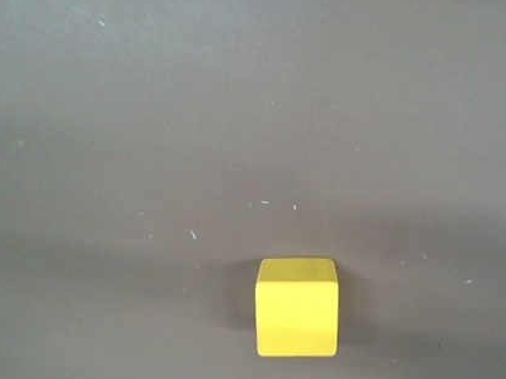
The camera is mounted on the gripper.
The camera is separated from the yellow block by 0.288 metres.
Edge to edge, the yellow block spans 0.050 metres.
